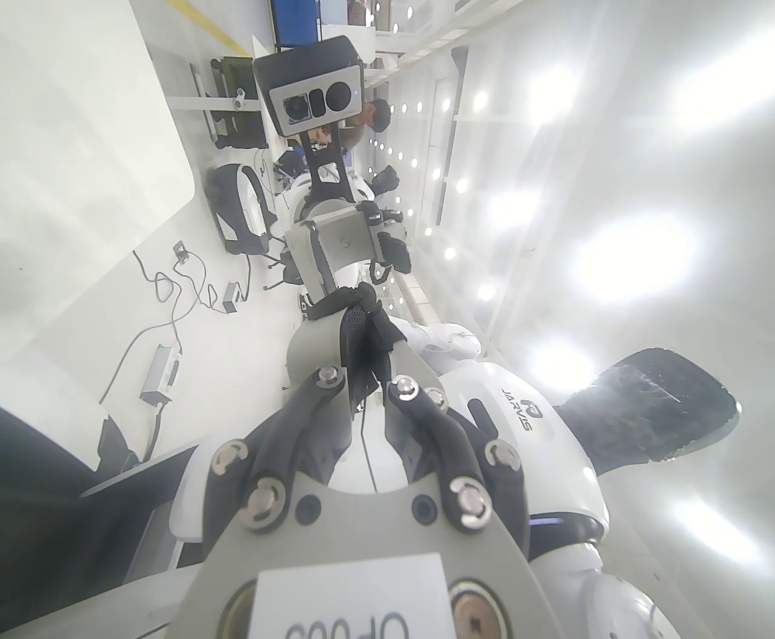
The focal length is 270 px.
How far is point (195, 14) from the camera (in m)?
2.173
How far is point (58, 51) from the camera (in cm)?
28.6
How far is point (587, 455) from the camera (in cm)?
43.8
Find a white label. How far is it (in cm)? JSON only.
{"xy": [344, 596], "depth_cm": 5.0}
